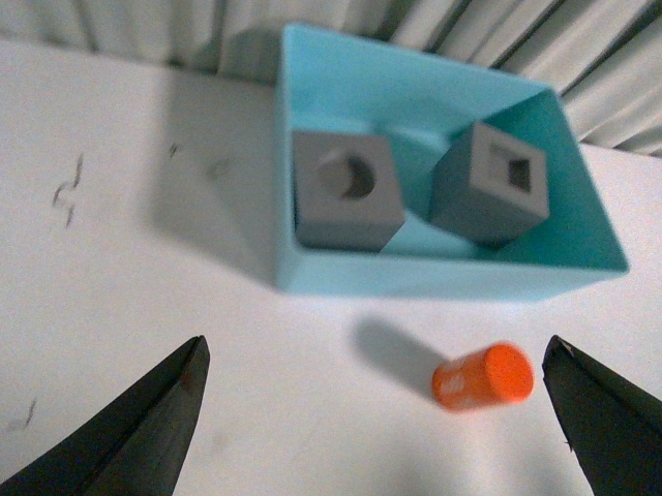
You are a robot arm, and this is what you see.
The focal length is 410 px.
Physically speaking, which is wider, the orange cylinder or the square-recess gray cube at column 464, row 207?
=> The square-recess gray cube
Pretend the robot grabs the round-recess gray cube at column 323, row 211 and brings it to the square-recess gray cube at column 464, row 207. Does the gripper carry it left or right in the frame?
=> Right
Which horizontal direction does the orange cylinder take toward the round-recess gray cube at column 323, row 211 in this image, right or left?
=> Left
vertically in the picture, does the square-recess gray cube at column 464, row 207 go down or up to reach the orange cylinder?
=> Down
Relative to the photo, should the orange cylinder be pushed down or up so it arrives at the round-recess gray cube at column 323, row 211?
=> Up
